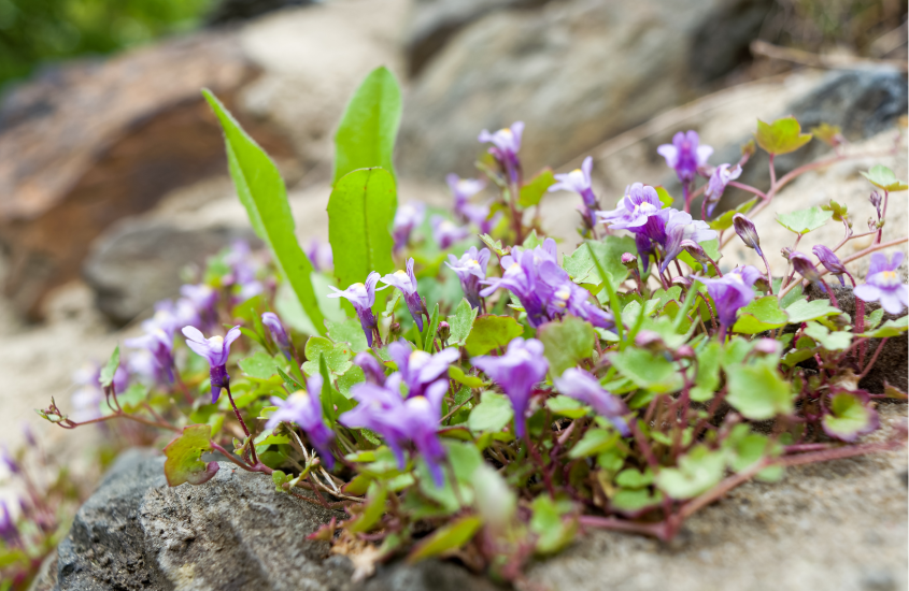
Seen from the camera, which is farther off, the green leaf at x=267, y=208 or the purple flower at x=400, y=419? The green leaf is farther.
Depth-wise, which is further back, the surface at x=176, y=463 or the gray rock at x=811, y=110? Farther: the gray rock at x=811, y=110
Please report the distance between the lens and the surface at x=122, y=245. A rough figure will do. Maybe 0.34m.
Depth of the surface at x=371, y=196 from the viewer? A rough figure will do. 0.16m.
